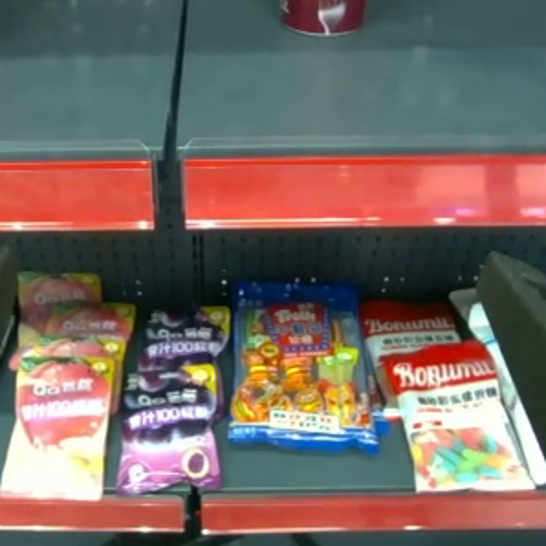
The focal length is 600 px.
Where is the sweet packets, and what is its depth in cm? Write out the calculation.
Pixel: (299, 361)
Opposite edges: (233, 364), (367, 368)
Apparent span = √((367 − 233)² + (368 − 364)²) = 134 px
Physical span ≈ 15.7 cm
Depth = focal length × physical span ÷ apparent span = 600 × 15.7 ÷ 134 = 70.3 cm
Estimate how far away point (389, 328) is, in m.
0.763
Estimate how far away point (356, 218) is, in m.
0.348
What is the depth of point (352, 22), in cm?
46.5
